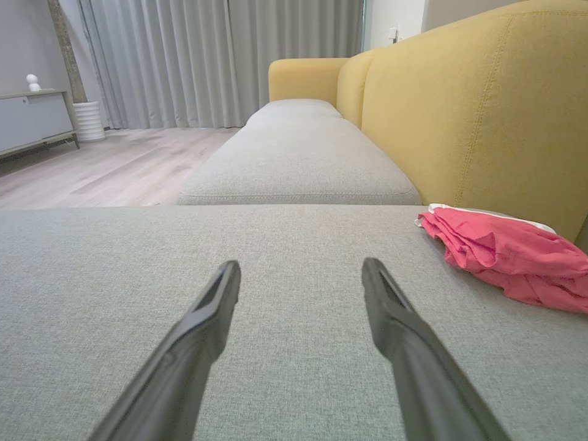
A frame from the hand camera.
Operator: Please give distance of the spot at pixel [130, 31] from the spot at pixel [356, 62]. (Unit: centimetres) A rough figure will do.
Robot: Around 283 cm
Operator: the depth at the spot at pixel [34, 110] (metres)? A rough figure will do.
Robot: Around 2.30 m
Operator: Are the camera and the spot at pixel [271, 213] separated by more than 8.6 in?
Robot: Yep
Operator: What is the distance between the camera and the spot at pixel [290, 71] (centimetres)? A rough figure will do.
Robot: Around 268 cm
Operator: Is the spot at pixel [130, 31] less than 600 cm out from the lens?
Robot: Yep
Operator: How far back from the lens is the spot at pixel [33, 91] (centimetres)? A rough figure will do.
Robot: Around 229 cm
